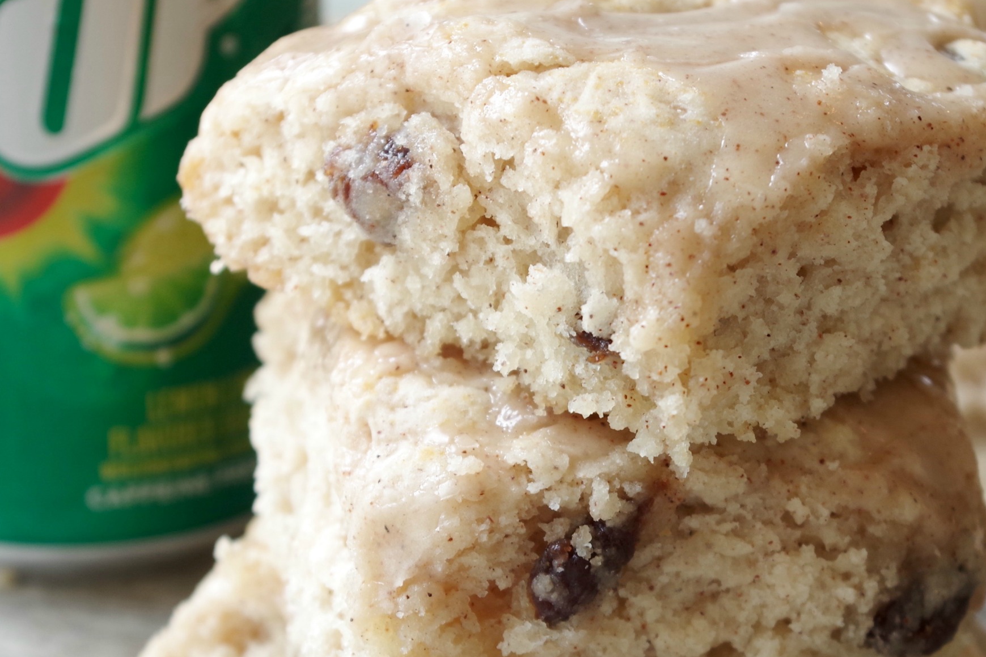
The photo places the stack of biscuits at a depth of 7.9 in.
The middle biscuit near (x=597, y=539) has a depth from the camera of 7.9 in.
